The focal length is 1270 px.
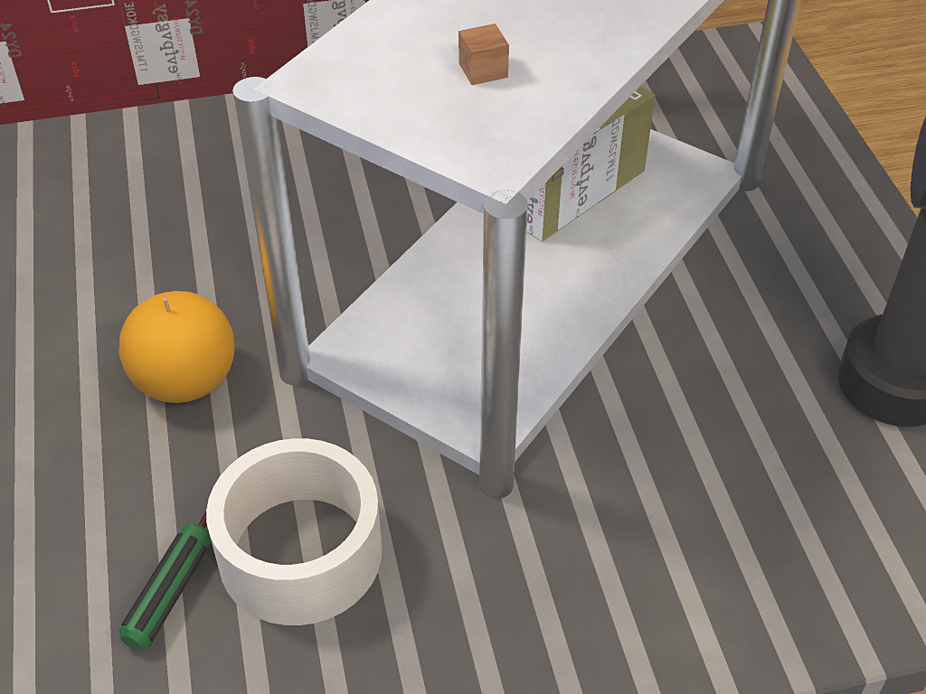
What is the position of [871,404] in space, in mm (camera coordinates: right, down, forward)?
(256, 36, 798)

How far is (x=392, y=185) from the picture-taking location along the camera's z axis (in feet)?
3.146

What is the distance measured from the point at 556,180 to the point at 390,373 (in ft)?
0.582

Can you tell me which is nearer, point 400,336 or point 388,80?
point 388,80

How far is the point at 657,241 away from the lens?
0.900 metres

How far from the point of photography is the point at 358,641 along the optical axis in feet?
2.312

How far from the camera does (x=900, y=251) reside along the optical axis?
2.990 ft

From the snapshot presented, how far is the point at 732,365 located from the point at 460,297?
0.612 feet

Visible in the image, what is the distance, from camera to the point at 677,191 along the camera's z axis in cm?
93.6

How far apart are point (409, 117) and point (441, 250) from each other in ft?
0.817

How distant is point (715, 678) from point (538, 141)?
0.997 feet

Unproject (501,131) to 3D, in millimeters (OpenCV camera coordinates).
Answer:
(19, -109, 642)

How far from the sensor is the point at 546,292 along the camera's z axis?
0.866 metres

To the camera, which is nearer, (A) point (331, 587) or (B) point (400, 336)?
(A) point (331, 587)

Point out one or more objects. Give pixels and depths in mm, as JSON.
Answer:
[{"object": "screwdriver", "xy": [165, 586], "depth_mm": 706}]

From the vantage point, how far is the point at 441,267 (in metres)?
0.883

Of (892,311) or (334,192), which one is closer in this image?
(892,311)

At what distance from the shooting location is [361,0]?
1.228 m
